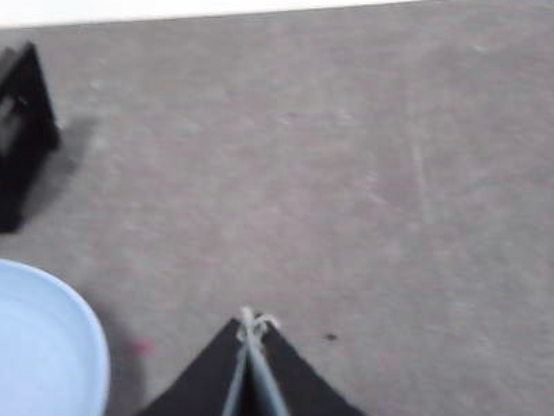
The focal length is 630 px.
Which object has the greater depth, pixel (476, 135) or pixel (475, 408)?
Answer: pixel (476, 135)
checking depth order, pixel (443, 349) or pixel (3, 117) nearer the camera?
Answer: Pixel (443, 349), by the look of it.
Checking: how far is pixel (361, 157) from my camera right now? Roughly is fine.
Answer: It's roughly 43 centimeters from the lens.
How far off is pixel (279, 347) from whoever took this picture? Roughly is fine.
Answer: About 11 centimeters from the camera.
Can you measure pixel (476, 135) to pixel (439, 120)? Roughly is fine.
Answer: They're about 3 centimeters apart.
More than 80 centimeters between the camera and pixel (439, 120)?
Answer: Nope
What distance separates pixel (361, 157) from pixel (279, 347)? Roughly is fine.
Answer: ~33 centimeters
